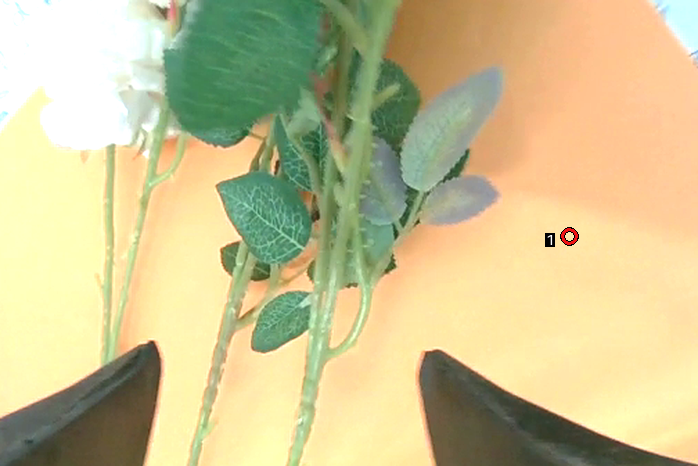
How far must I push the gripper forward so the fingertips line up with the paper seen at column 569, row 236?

Estimated 0.054 m.

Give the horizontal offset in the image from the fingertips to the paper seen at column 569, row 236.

My estimate is 0.097 m right.

